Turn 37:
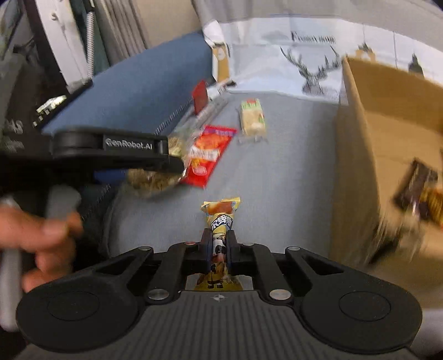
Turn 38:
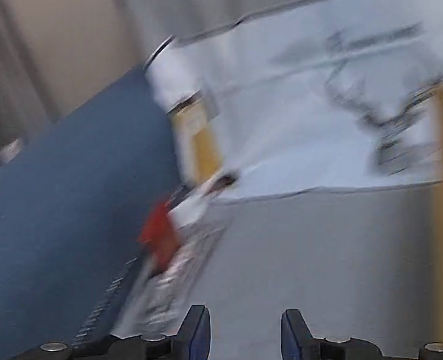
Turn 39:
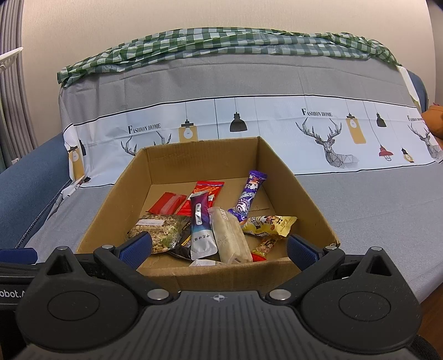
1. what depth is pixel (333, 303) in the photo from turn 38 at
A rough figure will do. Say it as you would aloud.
thirty-five centimetres
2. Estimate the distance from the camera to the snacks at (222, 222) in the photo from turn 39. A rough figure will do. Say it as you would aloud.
thirty-one centimetres
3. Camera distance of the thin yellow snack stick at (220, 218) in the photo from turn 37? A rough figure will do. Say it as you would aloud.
fourteen centimetres
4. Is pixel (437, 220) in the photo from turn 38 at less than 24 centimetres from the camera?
no
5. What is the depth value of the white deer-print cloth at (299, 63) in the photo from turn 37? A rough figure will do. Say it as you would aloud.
forty-seven centimetres
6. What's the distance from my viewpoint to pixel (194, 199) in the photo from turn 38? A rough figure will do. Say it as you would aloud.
fifty-seven centimetres
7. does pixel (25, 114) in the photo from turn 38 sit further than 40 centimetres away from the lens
yes
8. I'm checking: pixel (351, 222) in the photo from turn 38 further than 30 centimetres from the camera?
yes
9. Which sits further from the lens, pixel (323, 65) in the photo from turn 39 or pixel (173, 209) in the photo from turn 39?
pixel (323, 65) in the photo from turn 39
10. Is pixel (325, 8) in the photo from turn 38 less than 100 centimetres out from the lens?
yes
